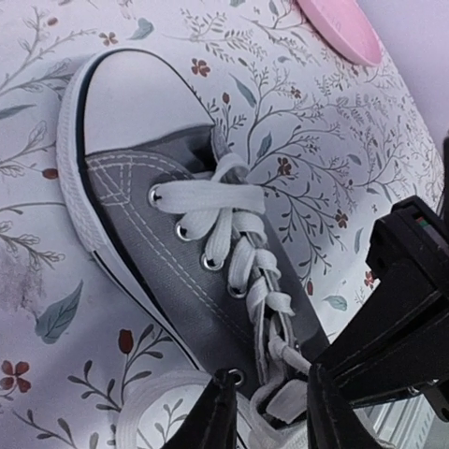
- how much do i slide the jaws over and up or down so they're lined up on the grey sneaker at (165, 210)
Measure in millimeters.
= 37 to the left / 44 up
- By how much should the gripper move forward to bring its tips level with the grey sneaker at (165, 210)? Measure in millimeters. Just the number.
= 34
